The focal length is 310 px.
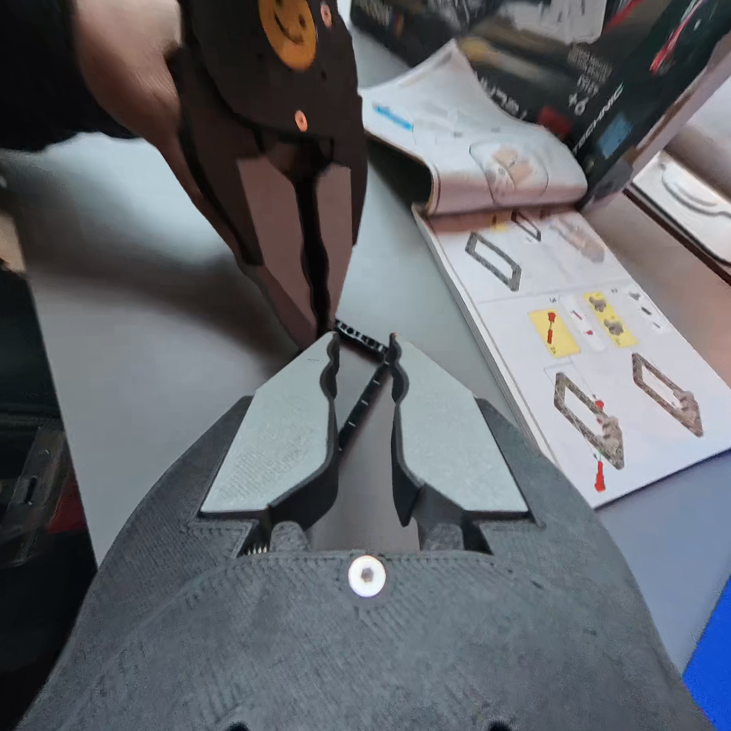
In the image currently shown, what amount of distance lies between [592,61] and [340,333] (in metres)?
0.36

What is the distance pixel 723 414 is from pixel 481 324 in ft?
0.66

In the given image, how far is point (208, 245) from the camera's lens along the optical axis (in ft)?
0.73

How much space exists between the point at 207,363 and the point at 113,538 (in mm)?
93

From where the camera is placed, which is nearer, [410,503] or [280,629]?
[280,629]

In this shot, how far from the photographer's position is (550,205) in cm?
31.9

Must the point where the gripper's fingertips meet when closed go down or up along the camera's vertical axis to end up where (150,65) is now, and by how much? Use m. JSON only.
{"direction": "up", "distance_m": 0.110}

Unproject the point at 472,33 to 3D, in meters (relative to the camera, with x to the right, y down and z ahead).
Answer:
(0.122, -0.379, 0.351)

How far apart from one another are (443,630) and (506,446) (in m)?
0.05

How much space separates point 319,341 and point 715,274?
1.492 ft

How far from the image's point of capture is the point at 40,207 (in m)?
0.21

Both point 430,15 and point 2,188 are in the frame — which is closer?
point 2,188

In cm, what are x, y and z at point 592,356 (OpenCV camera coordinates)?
(17.7, -0.7, 23.8)

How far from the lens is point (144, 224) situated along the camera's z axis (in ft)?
0.72

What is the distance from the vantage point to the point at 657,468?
0.671ft

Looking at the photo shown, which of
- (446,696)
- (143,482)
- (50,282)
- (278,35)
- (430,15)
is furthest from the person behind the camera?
(430,15)

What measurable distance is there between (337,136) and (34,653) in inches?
11.95

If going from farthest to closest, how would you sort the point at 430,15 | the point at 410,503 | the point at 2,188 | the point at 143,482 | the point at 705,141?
the point at 430,15, the point at 705,141, the point at 2,188, the point at 143,482, the point at 410,503

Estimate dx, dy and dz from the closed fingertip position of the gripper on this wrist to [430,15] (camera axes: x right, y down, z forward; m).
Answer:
(0.079, -0.409, 0.218)

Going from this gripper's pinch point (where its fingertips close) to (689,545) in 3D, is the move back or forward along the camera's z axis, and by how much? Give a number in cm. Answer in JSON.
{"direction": "forward", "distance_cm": 3.5}

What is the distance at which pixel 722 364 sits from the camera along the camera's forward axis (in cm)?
26.8

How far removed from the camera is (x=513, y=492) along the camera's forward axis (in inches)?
2.66

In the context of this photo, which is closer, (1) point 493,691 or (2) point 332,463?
(1) point 493,691

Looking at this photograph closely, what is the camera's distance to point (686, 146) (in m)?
0.31

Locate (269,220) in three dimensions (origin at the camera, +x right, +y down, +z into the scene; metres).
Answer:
(-0.043, -0.064, 0.136)

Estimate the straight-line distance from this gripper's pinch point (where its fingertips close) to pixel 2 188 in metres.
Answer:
0.28

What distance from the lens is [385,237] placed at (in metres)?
0.26
